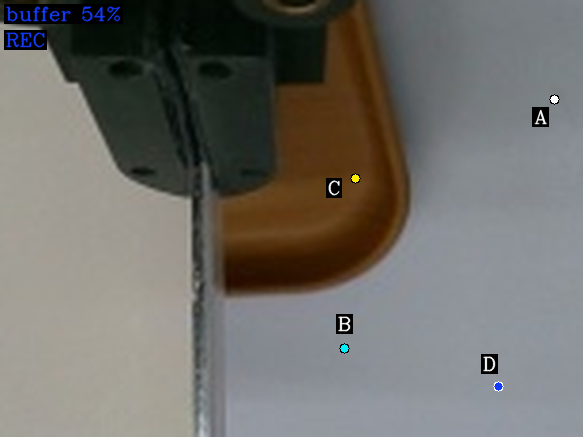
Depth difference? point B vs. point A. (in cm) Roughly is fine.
Point B is farther by 7 cm.
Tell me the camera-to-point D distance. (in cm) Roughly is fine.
The camera is 24 cm from point D.
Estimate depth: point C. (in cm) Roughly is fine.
Roughly 19 cm from the viewpoint.
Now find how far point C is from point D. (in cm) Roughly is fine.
9 cm
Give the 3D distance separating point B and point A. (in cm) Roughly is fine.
10 cm
